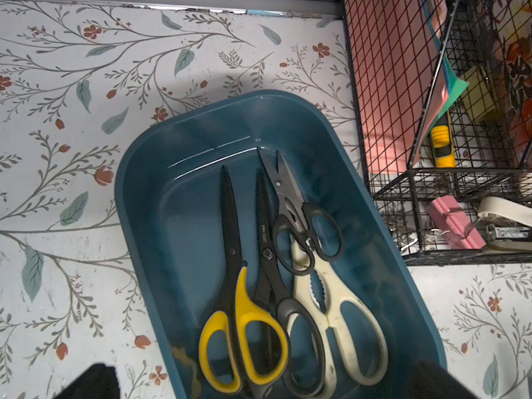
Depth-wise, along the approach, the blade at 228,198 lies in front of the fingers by 7.2 inches.
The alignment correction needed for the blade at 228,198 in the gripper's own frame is 1.1 inches left and 1.3 inches down.
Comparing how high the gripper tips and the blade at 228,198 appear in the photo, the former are lower.
